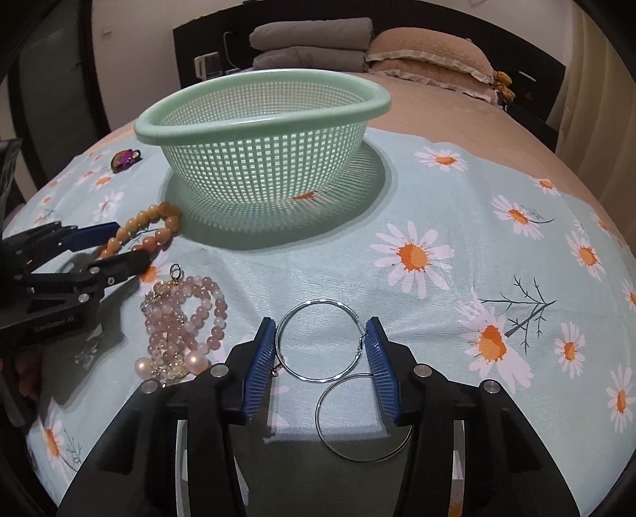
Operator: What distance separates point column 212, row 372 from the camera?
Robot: Its depth is about 2.9 inches.
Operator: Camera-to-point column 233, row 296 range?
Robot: The depth is 4.9 inches.
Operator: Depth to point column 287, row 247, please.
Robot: The depth is 5.7 inches.
